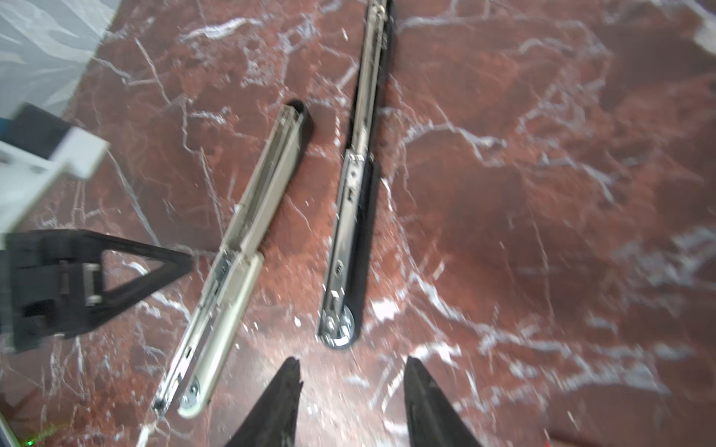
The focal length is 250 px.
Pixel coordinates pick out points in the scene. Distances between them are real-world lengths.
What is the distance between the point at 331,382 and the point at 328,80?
0.27m

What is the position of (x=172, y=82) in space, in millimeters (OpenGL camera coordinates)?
(-228, 173, -325)

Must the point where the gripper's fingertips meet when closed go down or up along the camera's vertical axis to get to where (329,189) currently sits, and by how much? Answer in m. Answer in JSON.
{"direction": "up", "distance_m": 0.082}

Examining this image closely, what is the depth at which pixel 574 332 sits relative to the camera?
0.17m

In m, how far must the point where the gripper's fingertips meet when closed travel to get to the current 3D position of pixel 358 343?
0.12

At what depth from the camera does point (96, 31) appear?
0.44 m

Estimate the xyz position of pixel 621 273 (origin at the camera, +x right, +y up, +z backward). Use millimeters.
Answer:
(181, -30, -167)

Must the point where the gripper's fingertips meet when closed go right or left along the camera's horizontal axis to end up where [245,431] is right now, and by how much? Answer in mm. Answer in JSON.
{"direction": "left", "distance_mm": 24}

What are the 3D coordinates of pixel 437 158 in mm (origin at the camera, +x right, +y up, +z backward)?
(75, 53, -213)

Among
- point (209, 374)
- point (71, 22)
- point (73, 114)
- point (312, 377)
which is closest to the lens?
point (312, 377)

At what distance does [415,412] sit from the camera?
7.9cm

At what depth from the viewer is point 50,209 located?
351mm

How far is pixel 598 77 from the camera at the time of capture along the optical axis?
0.19m

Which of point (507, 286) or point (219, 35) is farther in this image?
point (219, 35)

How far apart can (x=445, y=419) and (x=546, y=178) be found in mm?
192

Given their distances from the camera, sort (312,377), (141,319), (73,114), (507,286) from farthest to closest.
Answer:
1. (73,114)
2. (141,319)
3. (312,377)
4. (507,286)

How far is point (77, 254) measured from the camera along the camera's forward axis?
0.554 feet

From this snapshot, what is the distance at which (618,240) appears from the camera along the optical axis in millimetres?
170

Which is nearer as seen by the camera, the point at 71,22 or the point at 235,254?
the point at 235,254

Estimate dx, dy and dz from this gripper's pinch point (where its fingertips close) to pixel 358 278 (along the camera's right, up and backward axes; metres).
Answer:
(0.009, 0.009, -0.115)

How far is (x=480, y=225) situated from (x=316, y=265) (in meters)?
0.14

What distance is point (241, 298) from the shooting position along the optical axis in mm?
234

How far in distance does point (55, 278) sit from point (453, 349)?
10.37 inches

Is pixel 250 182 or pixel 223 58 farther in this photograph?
pixel 223 58

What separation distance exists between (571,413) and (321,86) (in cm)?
31.7

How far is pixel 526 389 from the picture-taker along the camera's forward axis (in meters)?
0.17

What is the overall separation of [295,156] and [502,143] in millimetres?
177
